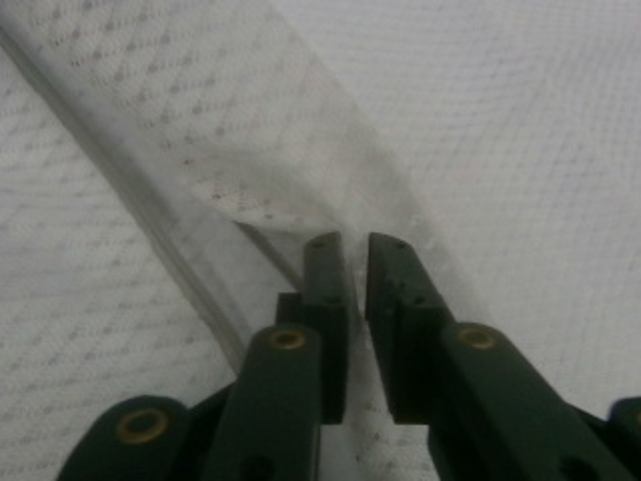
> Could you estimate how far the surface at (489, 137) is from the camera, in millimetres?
Maybe 167 mm.
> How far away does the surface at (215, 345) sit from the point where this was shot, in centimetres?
It's roughly 10 cm from the lens.
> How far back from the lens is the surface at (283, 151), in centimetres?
Maybe 11 cm.
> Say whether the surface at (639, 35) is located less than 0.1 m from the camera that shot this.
No
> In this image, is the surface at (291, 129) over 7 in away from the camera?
No
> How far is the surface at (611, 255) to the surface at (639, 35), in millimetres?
I get 118 mm.
